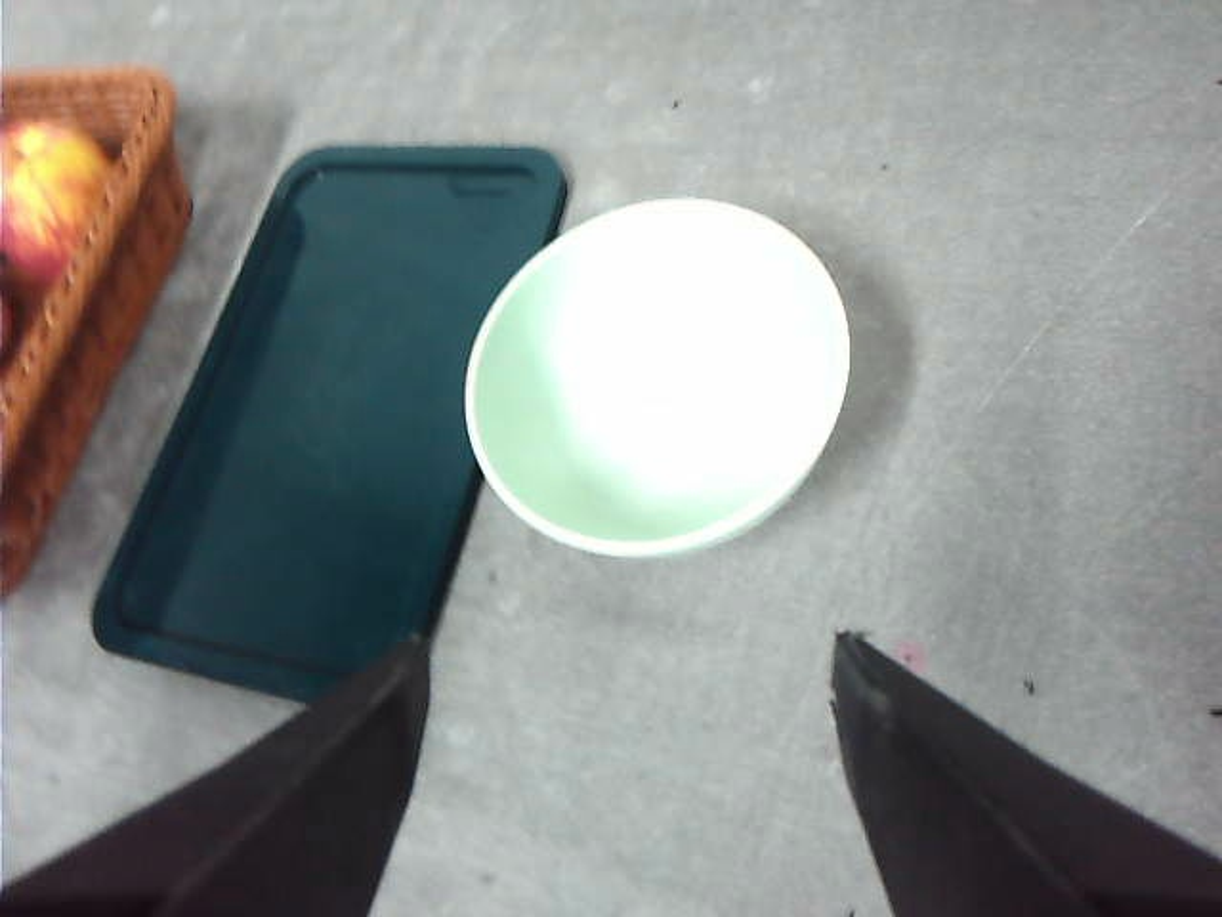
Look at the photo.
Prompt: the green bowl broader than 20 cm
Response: No

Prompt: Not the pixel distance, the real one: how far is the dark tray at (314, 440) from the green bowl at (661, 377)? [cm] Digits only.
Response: 16

